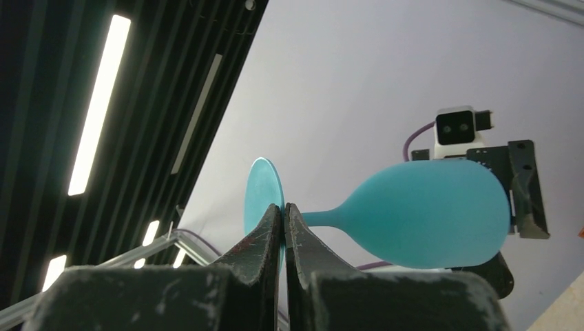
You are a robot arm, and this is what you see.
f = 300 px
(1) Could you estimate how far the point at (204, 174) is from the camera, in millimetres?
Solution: About 977 millimetres from the camera.
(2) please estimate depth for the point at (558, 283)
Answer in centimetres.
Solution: Approximately 62.7 centimetres.
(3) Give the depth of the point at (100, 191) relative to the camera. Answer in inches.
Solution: It's about 84.0 inches away.
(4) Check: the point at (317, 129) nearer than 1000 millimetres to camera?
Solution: yes
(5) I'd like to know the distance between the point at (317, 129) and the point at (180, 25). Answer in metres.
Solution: Somewhere around 1.659 metres.
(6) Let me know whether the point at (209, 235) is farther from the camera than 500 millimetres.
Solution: yes
